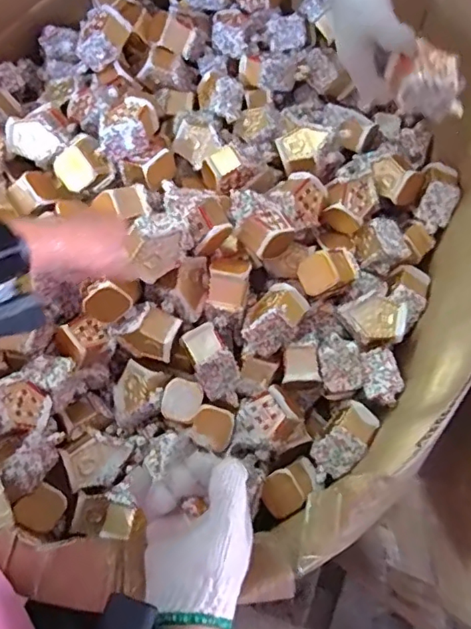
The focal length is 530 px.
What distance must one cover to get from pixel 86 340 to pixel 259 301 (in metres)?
0.222

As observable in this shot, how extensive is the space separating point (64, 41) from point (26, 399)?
567 millimetres

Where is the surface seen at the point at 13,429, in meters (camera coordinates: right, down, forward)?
(-0.243, 0.124, 0.575)

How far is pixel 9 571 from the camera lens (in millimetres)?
415

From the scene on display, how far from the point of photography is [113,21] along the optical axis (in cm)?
74.5

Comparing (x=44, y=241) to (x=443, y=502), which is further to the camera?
(x=443, y=502)

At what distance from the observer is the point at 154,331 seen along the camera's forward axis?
24.79 inches

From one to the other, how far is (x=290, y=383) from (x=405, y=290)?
0.199 metres

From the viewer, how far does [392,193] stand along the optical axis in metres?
0.746

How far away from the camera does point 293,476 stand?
2.070 ft

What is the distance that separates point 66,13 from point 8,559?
0.811 metres

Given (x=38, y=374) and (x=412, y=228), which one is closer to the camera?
(x=38, y=374)

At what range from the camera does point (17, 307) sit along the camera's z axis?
397 millimetres

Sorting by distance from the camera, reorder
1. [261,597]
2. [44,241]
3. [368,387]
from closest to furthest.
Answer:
[44,241] < [261,597] < [368,387]

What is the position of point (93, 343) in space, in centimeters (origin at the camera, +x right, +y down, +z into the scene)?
(-17.7, 3.5, 65.3)

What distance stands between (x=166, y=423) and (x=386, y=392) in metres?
0.277

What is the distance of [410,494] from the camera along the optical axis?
70.7 centimetres

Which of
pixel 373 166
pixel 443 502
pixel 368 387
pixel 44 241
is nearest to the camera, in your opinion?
pixel 44 241

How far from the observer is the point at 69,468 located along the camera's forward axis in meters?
0.607

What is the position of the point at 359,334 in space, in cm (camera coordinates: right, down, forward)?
(15.4, 2.3, 67.2)

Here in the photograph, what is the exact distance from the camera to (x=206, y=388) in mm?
639

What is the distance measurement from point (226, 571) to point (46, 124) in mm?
578

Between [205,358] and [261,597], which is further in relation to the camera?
[205,358]
